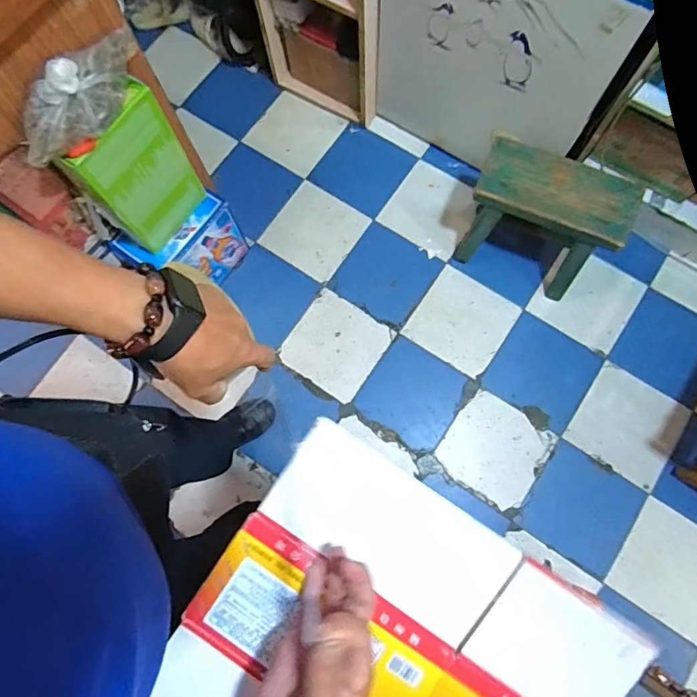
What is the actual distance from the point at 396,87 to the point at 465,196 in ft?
1.160

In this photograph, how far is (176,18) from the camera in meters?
1.571

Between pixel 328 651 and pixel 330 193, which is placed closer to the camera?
pixel 328 651

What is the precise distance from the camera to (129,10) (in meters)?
1.553

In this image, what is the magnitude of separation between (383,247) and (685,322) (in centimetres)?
85.2

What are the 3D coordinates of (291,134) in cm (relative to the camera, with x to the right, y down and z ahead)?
(-17.5, -65.5, 147.5)

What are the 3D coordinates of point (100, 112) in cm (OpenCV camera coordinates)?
(-40.9, -39.0, 79.4)

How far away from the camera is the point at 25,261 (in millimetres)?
281

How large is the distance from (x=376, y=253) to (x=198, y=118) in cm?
69.4

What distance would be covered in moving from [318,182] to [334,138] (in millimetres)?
148

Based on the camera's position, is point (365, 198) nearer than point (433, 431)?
No

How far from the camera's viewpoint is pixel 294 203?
139.2 cm

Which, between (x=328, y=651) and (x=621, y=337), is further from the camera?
(x=621, y=337)

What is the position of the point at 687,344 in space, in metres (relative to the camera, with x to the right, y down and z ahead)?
(0.916, -0.010, 1.298)

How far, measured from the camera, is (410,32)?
3.780 feet

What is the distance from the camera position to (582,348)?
129.3 centimetres

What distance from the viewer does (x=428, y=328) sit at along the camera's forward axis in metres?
1.308

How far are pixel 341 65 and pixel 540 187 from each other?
2.317 feet

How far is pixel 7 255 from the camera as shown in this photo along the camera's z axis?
274 millimetres

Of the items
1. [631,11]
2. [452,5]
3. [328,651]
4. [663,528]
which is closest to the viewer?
[328,651]

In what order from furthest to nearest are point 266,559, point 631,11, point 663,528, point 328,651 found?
1. point 663,528
2. point 631,11
3. point 266,559
4. point 328,651

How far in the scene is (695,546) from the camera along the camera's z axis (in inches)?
46.47

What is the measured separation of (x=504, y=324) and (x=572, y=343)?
19.2cm
